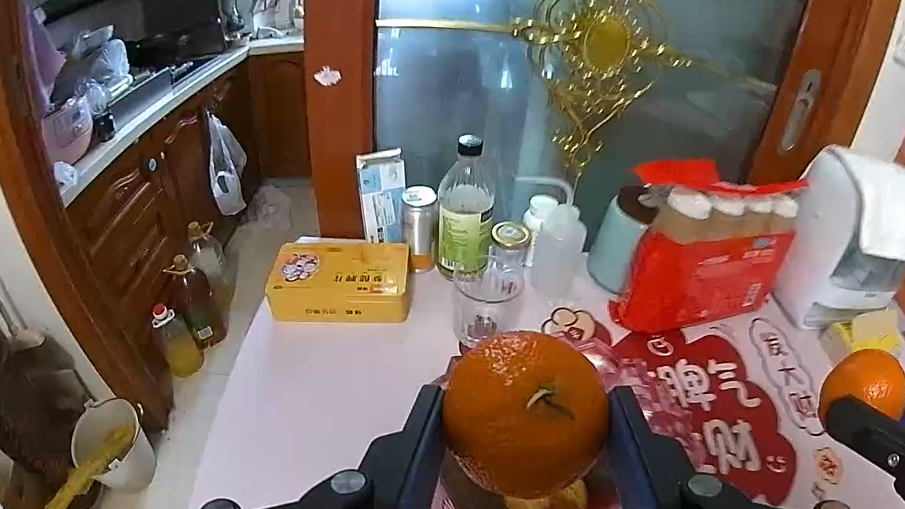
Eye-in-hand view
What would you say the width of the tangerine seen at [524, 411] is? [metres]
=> Maybe 0.043 metres.
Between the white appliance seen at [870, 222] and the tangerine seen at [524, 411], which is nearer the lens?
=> The tangerine is the nearer one.
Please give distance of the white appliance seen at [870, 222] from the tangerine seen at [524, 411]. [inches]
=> Approximately 24.3 inches.
